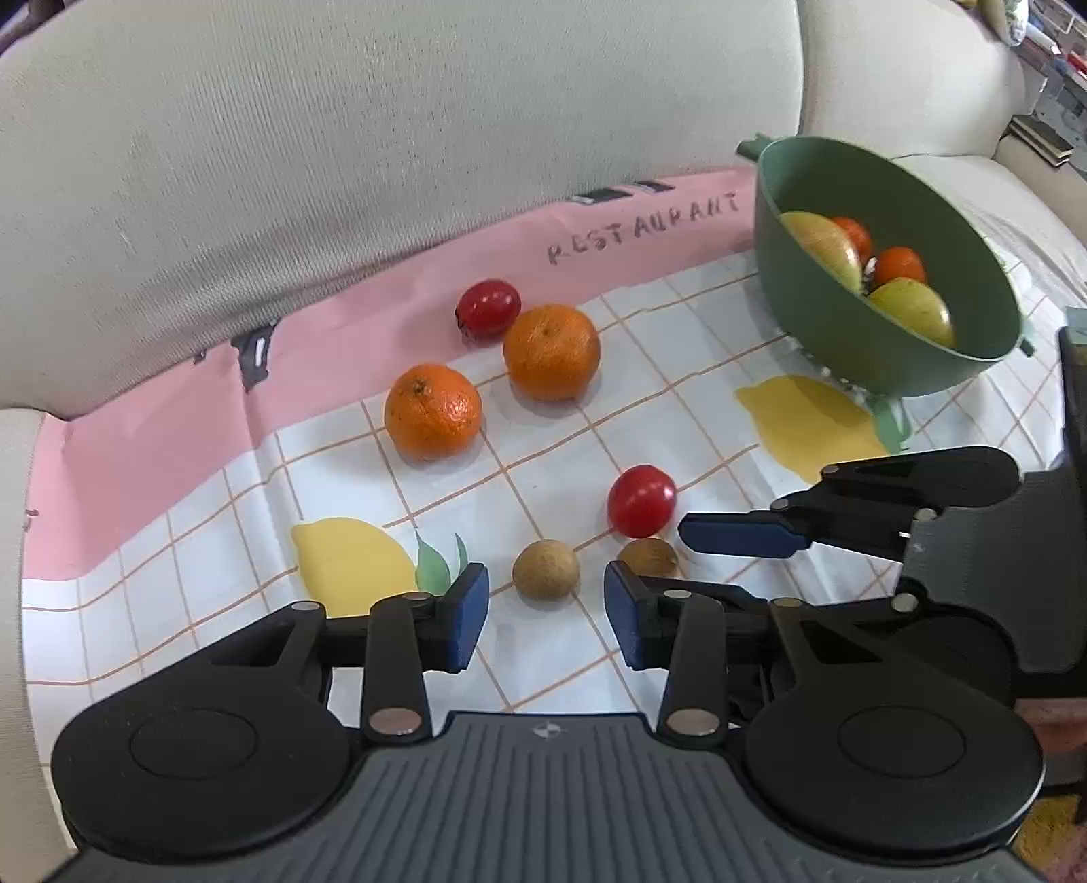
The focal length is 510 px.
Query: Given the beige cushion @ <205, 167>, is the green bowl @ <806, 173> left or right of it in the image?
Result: right
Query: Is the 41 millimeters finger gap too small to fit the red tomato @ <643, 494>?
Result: No
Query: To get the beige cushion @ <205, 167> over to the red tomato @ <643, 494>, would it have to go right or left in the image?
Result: right
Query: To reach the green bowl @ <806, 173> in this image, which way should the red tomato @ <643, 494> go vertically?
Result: up
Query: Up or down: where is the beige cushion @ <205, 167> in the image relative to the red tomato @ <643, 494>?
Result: up
